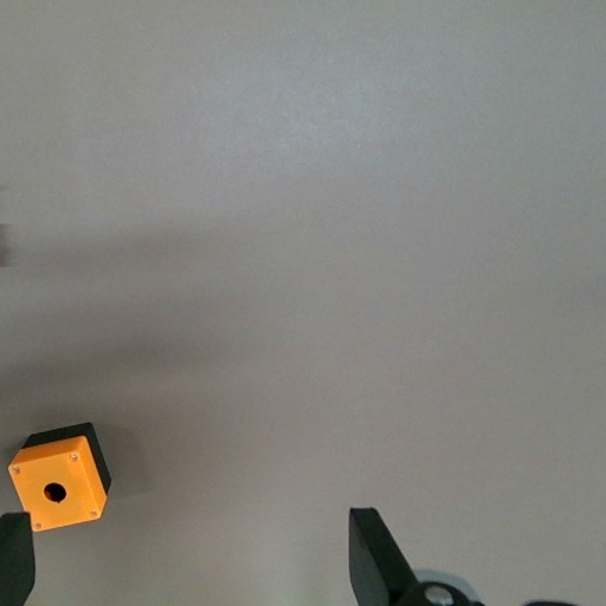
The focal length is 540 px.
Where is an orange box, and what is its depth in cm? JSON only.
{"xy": [61, 480], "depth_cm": 51.9}
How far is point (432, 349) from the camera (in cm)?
55.8
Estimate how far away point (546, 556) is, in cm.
63.5
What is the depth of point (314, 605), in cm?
64.6
